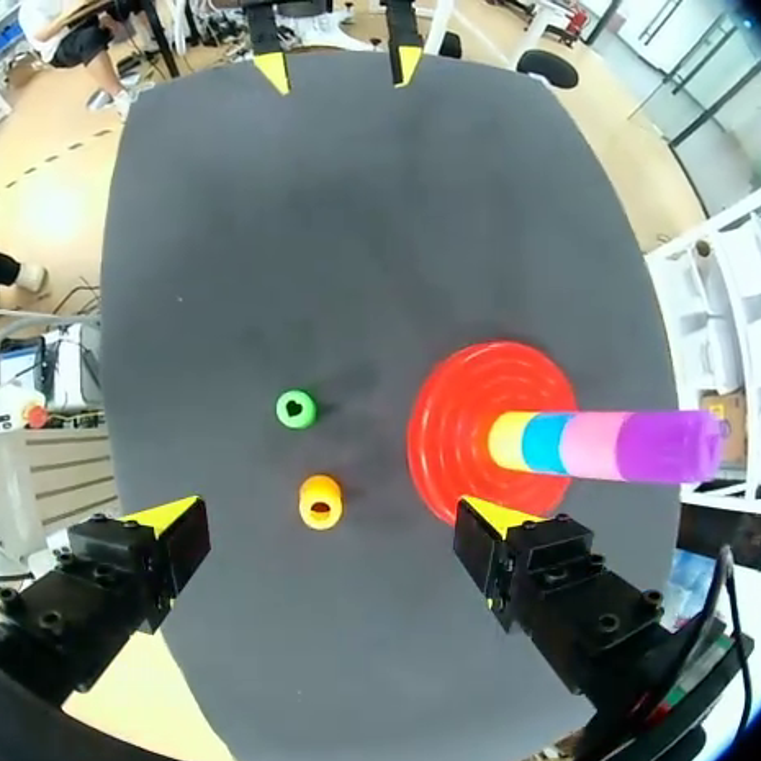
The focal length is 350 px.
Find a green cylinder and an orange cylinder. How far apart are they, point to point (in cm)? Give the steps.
Green cylinder: at (298, 408), depth ≈ 23.1 cm
Orange cylinder: at (321, 501), depth ≈ 22.9 cm
Difference across the image ≈ 6.6 cm
Depth difference = 23.1 - 22.9 = 0.2 cm
Distance = √(difference across the image² + depth difference²) = √(6.6² + 0.2²) = 6.6 cm
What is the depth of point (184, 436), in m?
0.27
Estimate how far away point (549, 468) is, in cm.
18.7
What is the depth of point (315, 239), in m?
0.29
